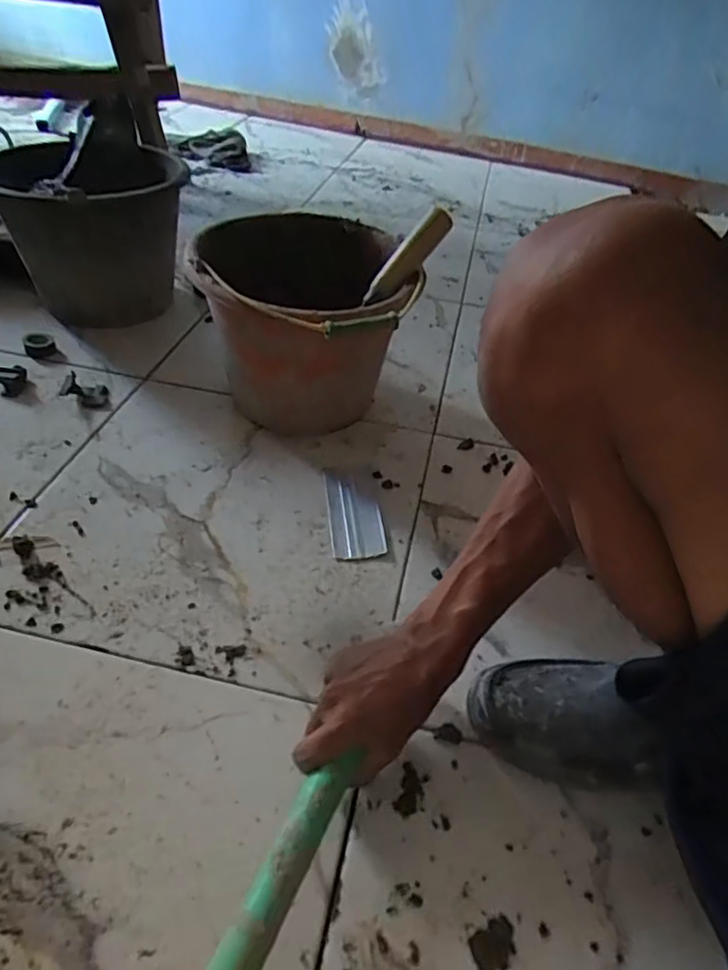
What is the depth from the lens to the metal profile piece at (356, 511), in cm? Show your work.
Edges: (351, 474), (362, 561)
Real span across the view ≈ 9.7 cm
Span in pixels = √((362 − 351)² + (561 − 474)²) = 88 px
Focal length ≈ 610 px
Distance from the camera = focal length × real span ÷ span in pixels = 610 × 9.7 ÷ 88 = 67.2 cm
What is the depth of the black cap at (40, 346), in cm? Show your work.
Edges: (23, 346), (56, 346)
Real span across the view ≈ 4.6 cm
Span in pixels = 56 − 23 = 33 px
Distance from the camera = focal length × real span ÷ span in pixels = 610 × 4.6 ÷ 33 = 85.0 cm
